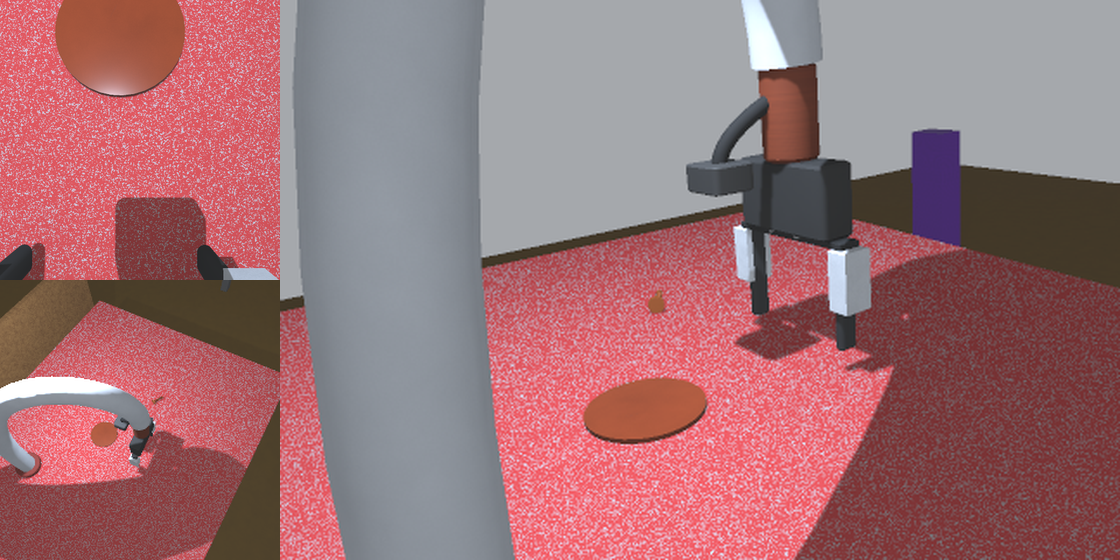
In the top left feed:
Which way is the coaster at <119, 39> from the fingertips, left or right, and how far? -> 0.003 metres to the right, roughly.
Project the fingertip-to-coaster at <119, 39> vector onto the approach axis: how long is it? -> Around 0.020 metres forward.
